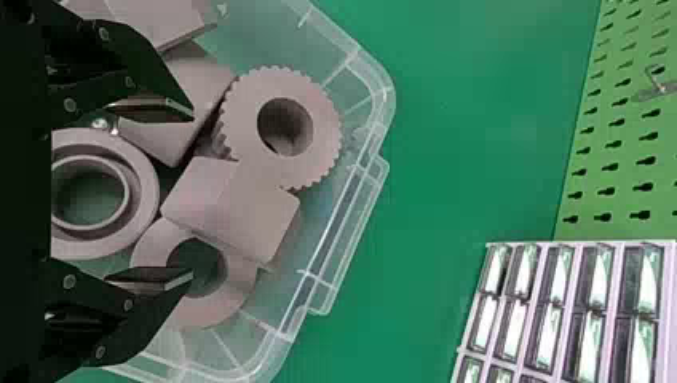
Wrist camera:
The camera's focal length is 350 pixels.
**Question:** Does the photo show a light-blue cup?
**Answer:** no

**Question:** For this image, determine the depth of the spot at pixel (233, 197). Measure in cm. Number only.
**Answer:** 21.9

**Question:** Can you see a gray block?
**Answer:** yes

